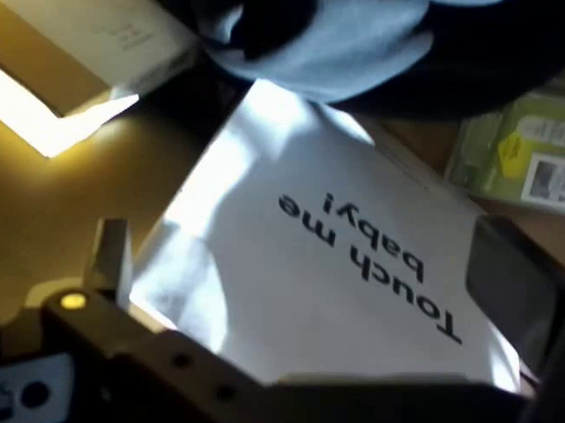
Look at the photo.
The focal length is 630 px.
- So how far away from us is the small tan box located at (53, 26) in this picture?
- 36.3 centimeters.
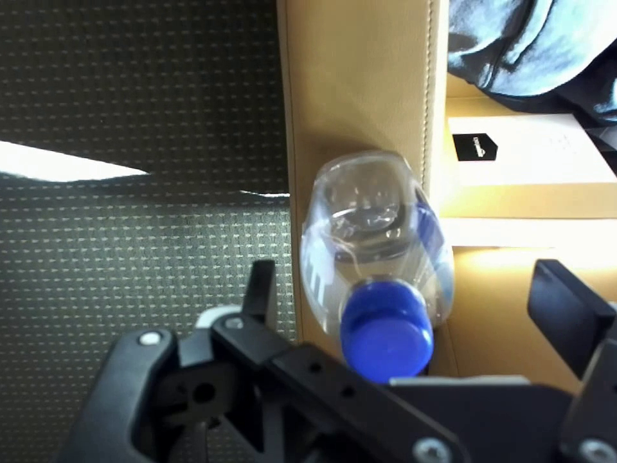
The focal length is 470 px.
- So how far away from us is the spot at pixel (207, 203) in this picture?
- 103.2 centimeters.
